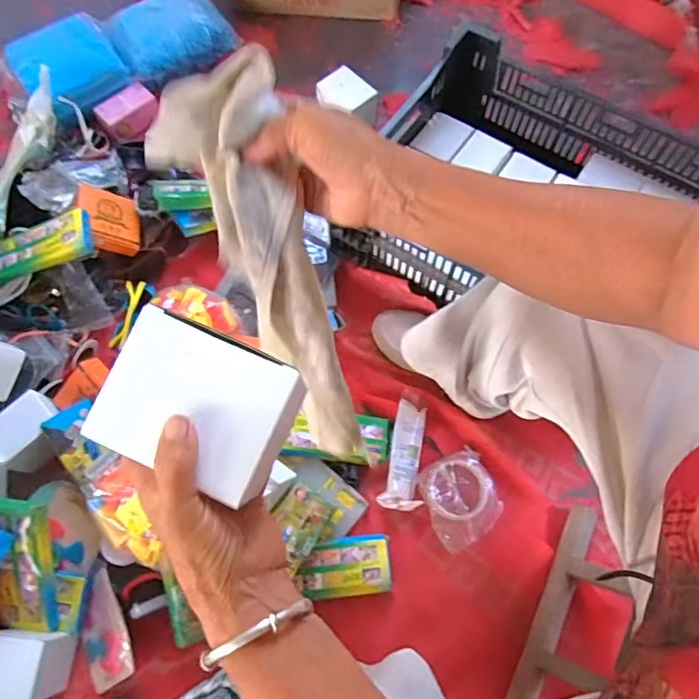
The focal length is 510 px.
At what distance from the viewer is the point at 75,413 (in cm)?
72.0

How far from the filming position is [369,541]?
2.333ft

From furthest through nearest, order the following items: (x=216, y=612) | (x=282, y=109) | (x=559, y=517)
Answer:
(x=559, y=517) → (x=282, y=109) → (x=216, y=612)

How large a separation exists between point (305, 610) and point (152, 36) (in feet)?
3.568

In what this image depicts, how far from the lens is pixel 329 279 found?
0.842 meters

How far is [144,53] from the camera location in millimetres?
991

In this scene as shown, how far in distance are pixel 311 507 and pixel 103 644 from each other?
0.336m

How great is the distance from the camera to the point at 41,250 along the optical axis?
772 mm

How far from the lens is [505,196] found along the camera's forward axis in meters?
0.324

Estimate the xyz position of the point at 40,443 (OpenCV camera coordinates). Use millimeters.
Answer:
(-455, 138, 737)

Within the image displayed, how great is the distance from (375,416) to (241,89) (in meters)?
0.563

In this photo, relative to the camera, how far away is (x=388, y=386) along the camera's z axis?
31.62 inches

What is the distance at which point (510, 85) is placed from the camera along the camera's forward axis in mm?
890

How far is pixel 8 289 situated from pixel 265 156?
70.7 cm

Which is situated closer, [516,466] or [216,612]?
[216,612]

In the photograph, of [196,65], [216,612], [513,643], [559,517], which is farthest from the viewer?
[196,65]

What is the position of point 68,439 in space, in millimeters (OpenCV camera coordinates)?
(-396, 127, 706)

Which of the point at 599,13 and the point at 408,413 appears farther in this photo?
the point at 599,13

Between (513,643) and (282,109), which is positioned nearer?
(282,109)

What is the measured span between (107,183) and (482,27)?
82.6 centimetres

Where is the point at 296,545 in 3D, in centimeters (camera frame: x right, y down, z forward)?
(-7.1, 26.4, 67.7)

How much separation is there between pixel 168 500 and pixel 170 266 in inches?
28.02

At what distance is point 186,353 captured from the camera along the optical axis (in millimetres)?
274
